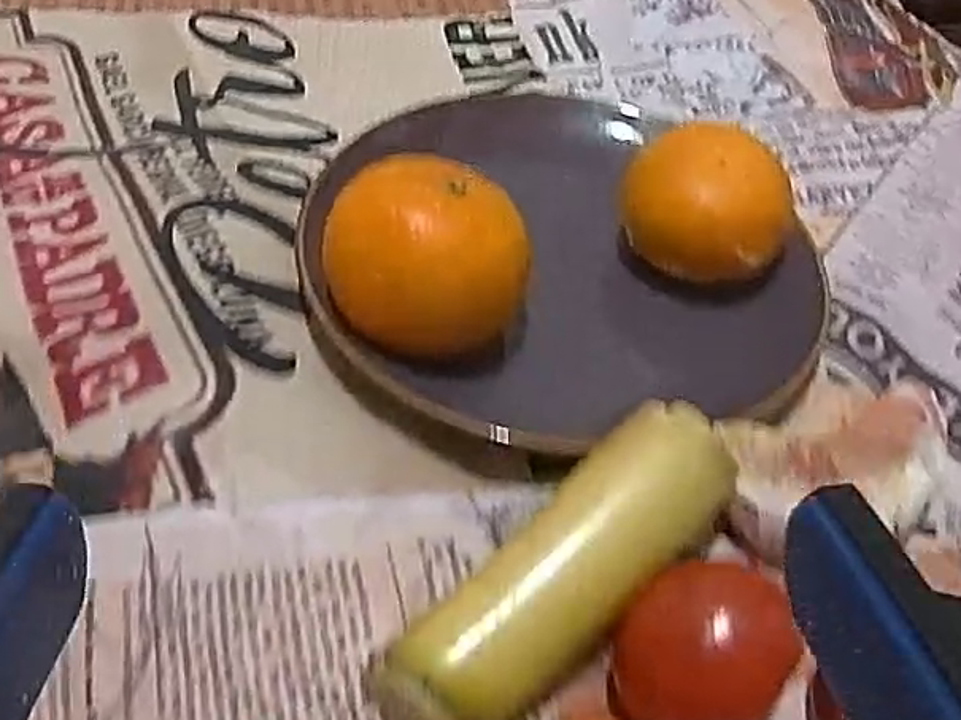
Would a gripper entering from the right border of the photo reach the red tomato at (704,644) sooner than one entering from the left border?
yes
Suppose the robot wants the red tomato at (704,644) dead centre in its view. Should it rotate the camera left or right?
right
